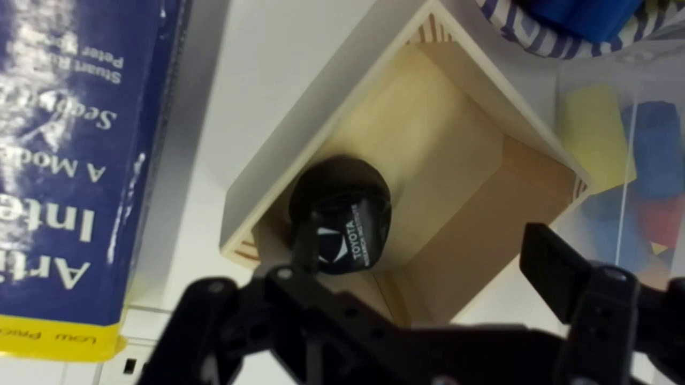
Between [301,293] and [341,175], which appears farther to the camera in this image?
[341,175]

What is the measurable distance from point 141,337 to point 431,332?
0.224m

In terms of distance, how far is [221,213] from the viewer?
226 millimetres

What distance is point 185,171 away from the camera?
0.212m

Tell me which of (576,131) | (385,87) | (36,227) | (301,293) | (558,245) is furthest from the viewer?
(576,131)

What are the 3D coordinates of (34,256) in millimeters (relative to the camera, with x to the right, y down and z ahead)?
(-132, 27, 167)

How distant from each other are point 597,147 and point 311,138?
200 mm

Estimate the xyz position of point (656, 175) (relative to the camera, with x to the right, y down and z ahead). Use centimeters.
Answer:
(22.1, -1.4, 28.0)

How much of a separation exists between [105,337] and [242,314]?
0.124 m

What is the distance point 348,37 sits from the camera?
7.84 inches

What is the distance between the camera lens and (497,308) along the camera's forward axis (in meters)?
0.309

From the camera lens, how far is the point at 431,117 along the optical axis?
22.9 centimetres

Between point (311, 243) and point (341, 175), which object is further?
point (341, 175)

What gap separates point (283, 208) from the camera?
0.230m

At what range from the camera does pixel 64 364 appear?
24.8 centimetres

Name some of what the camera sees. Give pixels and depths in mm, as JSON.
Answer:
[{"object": "open wooden box", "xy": [428, 117], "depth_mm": 228}]

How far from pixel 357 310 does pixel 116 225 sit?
0.419ft

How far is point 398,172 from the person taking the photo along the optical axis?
0.240 metres
